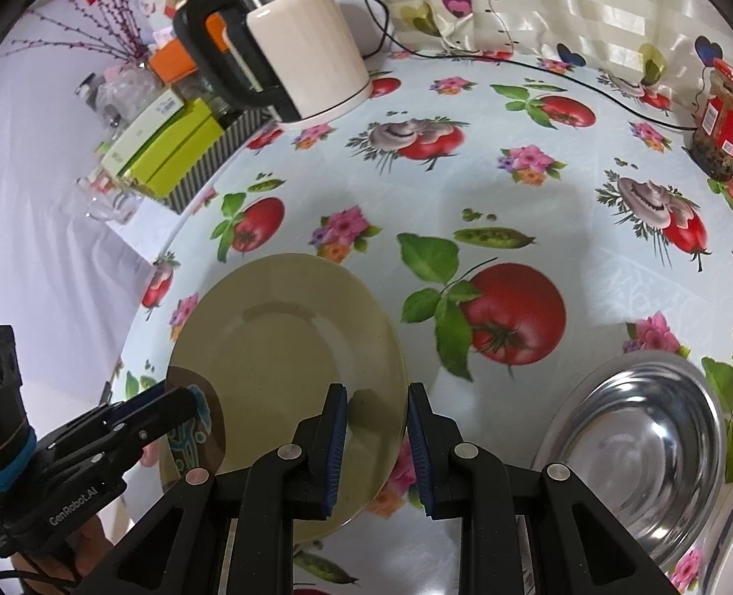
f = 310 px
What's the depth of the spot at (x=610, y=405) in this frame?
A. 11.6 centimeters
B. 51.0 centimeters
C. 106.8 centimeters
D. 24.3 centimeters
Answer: A. 11.6 centimeters
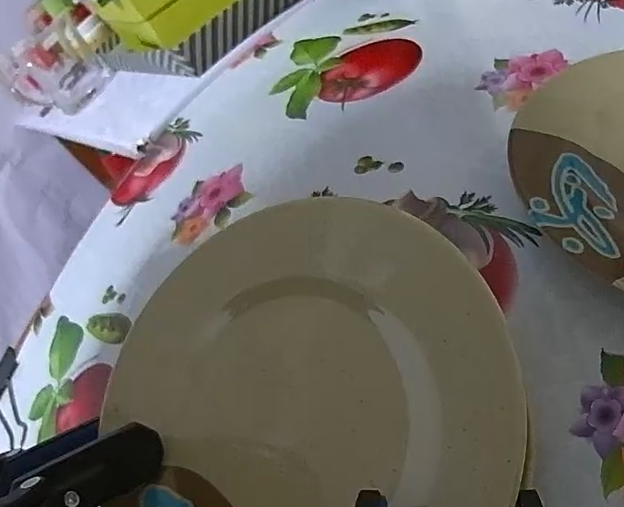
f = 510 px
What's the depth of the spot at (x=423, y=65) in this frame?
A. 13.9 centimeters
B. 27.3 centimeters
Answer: B. 27.3 centimeters
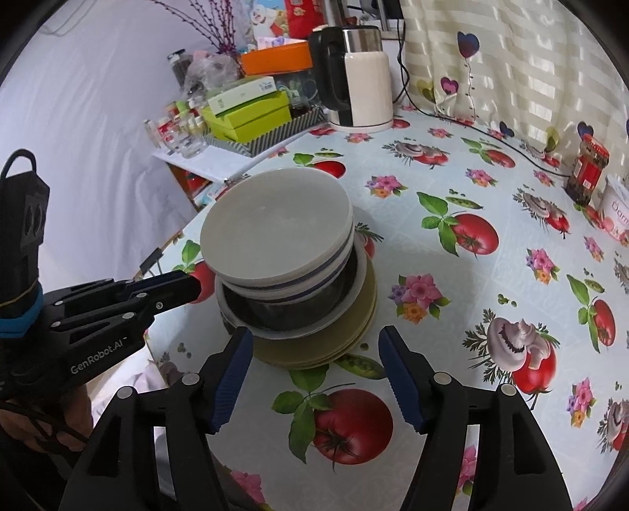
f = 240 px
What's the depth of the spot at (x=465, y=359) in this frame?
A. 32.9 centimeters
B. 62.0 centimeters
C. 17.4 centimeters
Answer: C. 17.4 centimeters
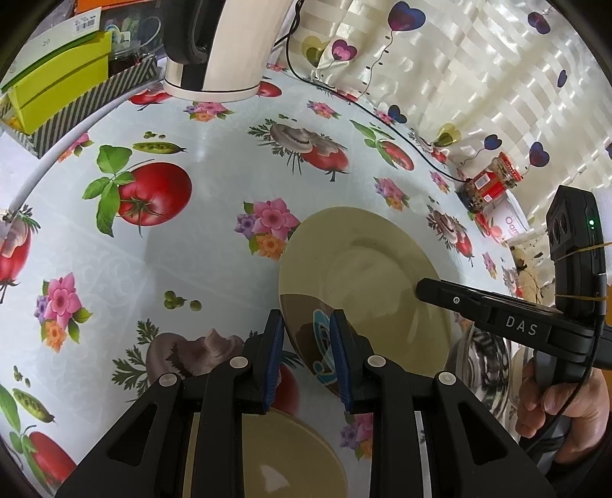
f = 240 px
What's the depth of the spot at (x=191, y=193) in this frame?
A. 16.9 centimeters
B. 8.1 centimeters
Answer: A. 16.9 centimeters
